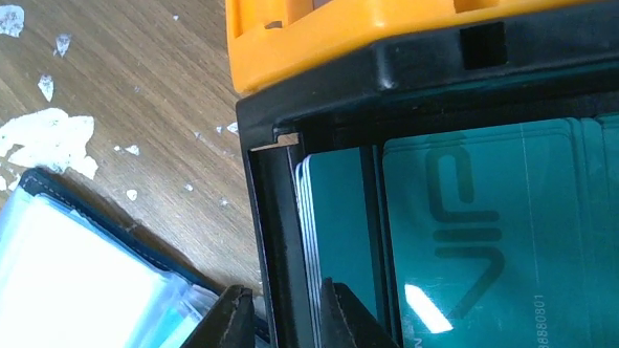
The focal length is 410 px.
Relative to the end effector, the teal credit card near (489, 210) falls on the right.
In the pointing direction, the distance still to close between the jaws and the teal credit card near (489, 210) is 36mm.
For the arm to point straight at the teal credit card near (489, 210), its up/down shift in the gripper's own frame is 4mm up.
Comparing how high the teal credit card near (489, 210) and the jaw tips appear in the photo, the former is higher.
